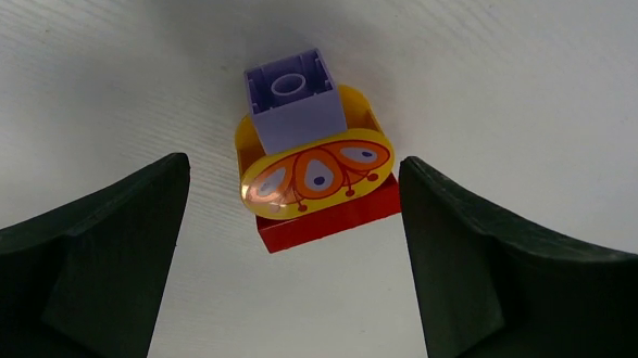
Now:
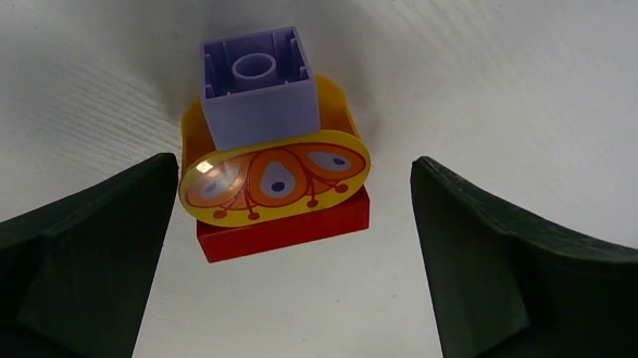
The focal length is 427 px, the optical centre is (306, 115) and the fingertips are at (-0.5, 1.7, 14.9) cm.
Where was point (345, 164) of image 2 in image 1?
[372, 156]
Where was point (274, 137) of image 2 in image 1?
[310, 139]
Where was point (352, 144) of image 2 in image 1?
[376, 139]
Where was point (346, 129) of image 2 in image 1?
[369, 126]
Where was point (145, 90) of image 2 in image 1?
[203, 114]
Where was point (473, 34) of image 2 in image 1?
[471, 33]
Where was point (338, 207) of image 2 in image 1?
[372, 194]
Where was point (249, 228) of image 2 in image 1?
[300, 219]
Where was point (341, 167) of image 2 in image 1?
[370, 159]
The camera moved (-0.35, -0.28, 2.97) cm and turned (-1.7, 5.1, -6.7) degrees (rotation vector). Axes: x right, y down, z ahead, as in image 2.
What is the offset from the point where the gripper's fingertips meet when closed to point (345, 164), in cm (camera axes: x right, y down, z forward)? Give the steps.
Match in image 1: (372, 156)
Lens distortion: small
Corrected for the turn = (372, 156) rotated by (1.7, -5.1, 6.7) degrees = (329, 148)
Disparity in x = 329 - 345 = -16 px
Pixels from centre = 329 - 306 = 23 px
Depth = (focal length * move right - pixels from centre * move ahead) / disparity = (427 * (-0.35) - 23 * 2.97) / (-16) = (-149.45 - 68.31) / (-16) = -217.76 / (-16) = 13.6 cm
Right of the camera = (x - centre x) * depth / focal length = (345 - 306) * 13.6 / 427 = 1.2 cm
Down from the camera = (y - centre y) * depth / focal length = (164 - 115) * 13.6 / 427 = 1.6 cm
From the fingertips = (right, down, depth) - fingertips = (1.2, 1.6, 13.6) - (-0.5, 1.7, 14.9) = (1.7, -0.1, -1.3) cm
Between the fingers? maybe
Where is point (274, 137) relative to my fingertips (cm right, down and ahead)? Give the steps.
Match in image 1: (310, 139)
Lens distortion: small, but the point shifts too little to triangulate reliably
Estimated depth ≈ 12.5 cm
Right of the camera = (x - centre x) * depth / focal length = (274 - 306) * 12.5 / 427 = -0.9 cm
Down from the camera = (y - centre y) * depth / focal length = (137 - 115) * 12.5 / 427 = 0.6 cm
From the fingertips = (right, down, depth) - fingertips = (-0.9, 0.6, 12.5) - (-0.5, 1.7, 14.9) = (-0.4, -1.1, -2.4) cm
Between the fingers? no
